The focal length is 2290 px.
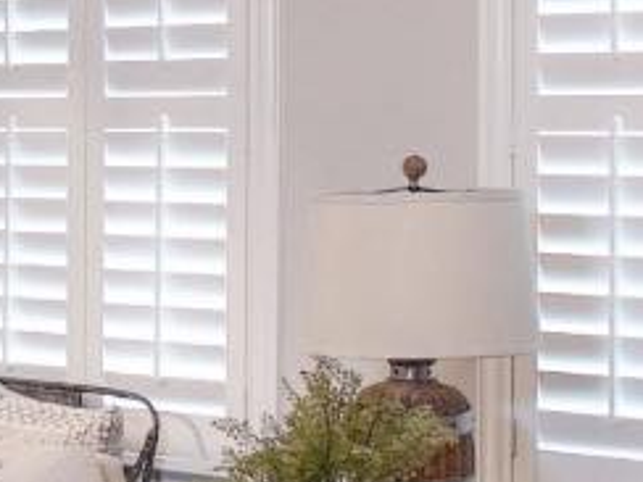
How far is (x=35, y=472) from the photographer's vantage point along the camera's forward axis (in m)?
2.90

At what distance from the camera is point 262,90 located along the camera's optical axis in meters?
4.20

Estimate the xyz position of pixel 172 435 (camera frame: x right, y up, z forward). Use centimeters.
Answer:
(-28, -37, 433)

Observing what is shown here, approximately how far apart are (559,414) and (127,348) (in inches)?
35.0

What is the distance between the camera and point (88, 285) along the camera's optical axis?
4.43 metres

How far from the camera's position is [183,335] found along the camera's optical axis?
4311mm

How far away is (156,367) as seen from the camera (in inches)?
171

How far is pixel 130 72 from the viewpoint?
4.36m

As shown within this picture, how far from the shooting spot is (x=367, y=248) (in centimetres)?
359

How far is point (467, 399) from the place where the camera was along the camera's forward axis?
3906mm

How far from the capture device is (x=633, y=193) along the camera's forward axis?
3815mm

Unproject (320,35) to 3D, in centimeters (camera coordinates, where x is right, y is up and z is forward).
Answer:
(-1, 37, 413)

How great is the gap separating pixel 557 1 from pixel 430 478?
32.9 inches

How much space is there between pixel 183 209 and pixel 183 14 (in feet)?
1.20

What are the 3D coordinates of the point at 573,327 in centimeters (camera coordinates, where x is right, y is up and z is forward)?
(41, -14, 388)
